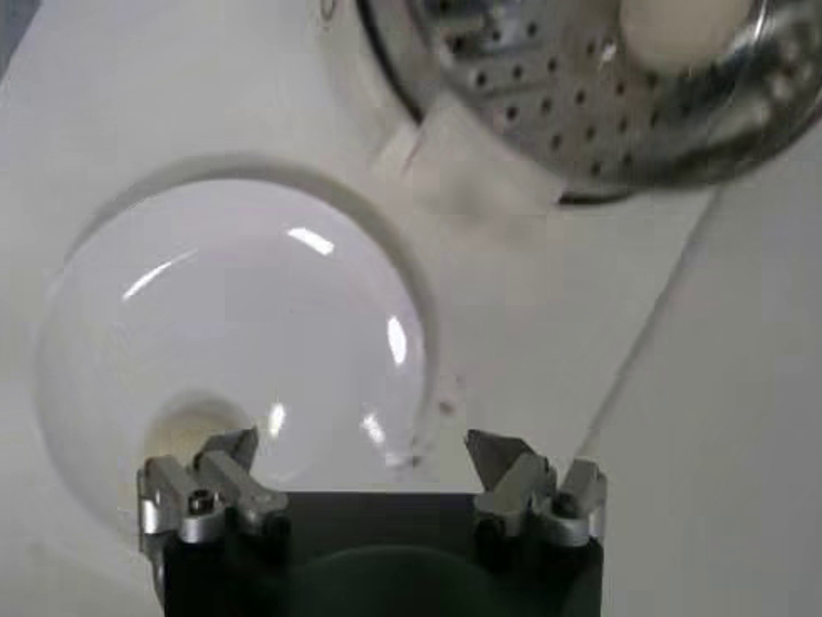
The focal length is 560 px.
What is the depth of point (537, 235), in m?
0.51
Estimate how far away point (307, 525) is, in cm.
15.2
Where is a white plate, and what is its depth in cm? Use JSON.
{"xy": [234, 321], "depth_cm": 45.9}
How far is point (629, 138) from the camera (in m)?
0.35
